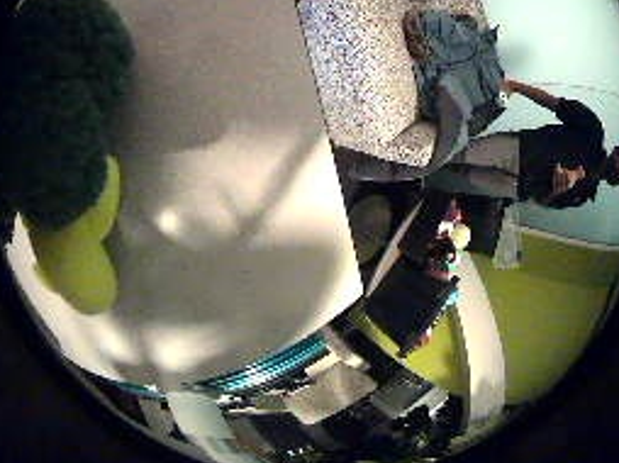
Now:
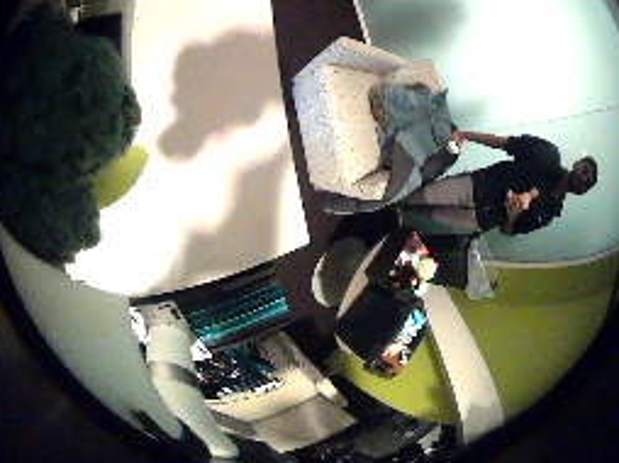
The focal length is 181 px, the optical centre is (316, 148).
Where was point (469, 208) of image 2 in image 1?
[511, 174]
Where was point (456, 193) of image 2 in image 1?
[499, 155]
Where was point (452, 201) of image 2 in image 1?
[493, 163]
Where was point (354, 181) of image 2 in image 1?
[390, 140]
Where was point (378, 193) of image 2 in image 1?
[423, 159]
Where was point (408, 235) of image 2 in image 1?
[448, 204]
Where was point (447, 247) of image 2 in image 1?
[480, 210]
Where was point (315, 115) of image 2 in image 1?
[336, 46]
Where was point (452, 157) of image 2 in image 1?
[499, 110]
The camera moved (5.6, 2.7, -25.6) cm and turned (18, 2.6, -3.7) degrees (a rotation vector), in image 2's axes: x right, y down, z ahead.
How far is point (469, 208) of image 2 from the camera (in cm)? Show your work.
Same point in image 1: (511, 174)
Lens distortion: too large to triangulate
Depth by eye ~ 80.9 cm
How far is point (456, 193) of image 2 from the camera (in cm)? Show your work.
Same point in image 1: (499, 155)
Lens distortion: too large to triangulate
Depth by eye ~ 88.9 cm
